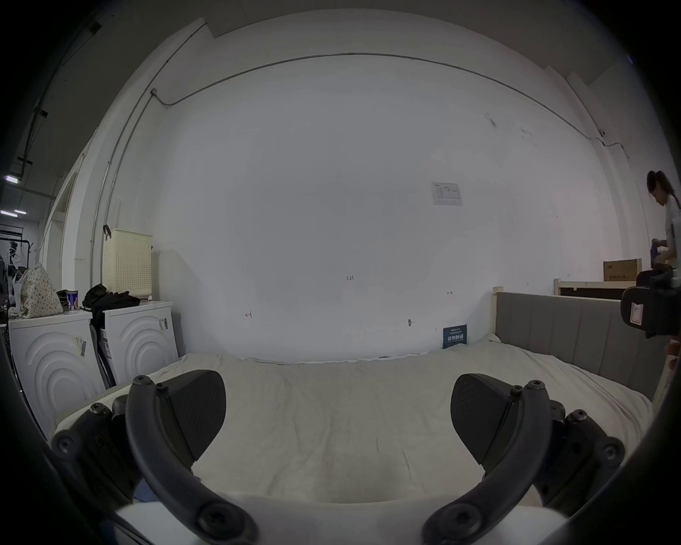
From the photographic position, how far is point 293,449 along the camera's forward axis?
38.8 cm

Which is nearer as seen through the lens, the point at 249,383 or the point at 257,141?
the point at 249,383

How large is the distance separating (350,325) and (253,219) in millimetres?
881

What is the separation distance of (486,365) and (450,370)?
184mm

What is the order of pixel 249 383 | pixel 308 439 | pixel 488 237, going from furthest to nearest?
pixel 488 237 → pixel 249 383 → pixel 308 439

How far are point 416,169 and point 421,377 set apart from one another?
120.8cm

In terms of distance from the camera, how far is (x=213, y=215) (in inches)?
46.60

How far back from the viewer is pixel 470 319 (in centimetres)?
110.9

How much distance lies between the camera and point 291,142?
3.830 feet

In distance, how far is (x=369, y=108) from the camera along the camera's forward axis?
116.2 cm

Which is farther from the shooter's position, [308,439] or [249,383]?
[249,383]

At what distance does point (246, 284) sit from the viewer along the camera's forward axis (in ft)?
3.819

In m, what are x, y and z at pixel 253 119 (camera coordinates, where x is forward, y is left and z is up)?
(1.183, 0.685, 1.209)

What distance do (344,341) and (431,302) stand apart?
56.8 cm

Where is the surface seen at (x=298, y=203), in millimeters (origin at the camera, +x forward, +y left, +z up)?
(1160, 259, 428)

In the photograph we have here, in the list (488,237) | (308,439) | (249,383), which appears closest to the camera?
(308,439)

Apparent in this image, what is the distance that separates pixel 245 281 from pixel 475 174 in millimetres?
1742

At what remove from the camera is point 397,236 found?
1143mm

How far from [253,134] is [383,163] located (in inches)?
38.62

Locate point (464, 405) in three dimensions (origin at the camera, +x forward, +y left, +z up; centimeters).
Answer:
(6.9, -5.7, -6.1)

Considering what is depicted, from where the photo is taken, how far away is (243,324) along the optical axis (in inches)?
45.60

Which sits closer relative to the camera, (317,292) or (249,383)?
(249,383)

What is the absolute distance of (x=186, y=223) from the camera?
119.7cm
